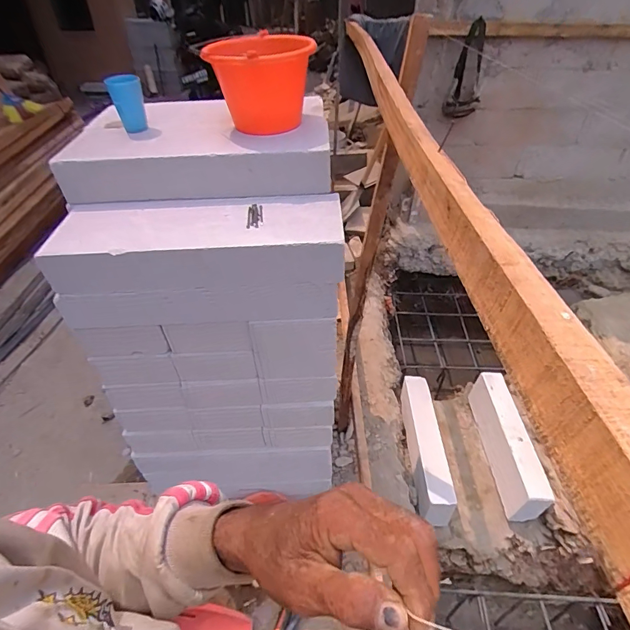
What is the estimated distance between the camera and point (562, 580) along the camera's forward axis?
171.0 cm

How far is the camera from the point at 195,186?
35.40 inches

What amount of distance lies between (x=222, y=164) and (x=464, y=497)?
1.638m

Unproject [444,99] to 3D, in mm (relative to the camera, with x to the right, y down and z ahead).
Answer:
(790, -1317, 2467)

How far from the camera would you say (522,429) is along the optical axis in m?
1.752

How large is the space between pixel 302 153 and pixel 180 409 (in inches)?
29.05

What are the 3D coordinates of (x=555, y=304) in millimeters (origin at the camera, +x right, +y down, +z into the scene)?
(181, -8, 302)

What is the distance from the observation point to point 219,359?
0.987 m

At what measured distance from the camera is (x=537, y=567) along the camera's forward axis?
1.672 m

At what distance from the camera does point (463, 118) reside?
2.533m

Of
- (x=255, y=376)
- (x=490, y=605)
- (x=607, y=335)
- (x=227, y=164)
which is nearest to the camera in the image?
(x=227, y=164)

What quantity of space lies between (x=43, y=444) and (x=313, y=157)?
1652 mm

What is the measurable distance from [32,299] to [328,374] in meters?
2.104

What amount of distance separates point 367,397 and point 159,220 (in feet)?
4.289

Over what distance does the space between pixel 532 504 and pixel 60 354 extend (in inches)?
89.00

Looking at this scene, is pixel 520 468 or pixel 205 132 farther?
pixel 520 468

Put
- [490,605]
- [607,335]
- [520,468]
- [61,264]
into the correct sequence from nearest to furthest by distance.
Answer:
[61,264] < [520,468] < [490,605] < [607,335]

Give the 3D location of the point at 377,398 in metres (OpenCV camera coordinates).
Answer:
(0.289, 0.388, 1.875)

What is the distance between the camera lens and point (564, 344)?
0.883 ft

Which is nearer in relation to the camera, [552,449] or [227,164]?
[552,449]

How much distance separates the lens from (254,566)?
0.260 metres

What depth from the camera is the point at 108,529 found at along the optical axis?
35.3 cm

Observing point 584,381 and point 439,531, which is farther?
point 439,531
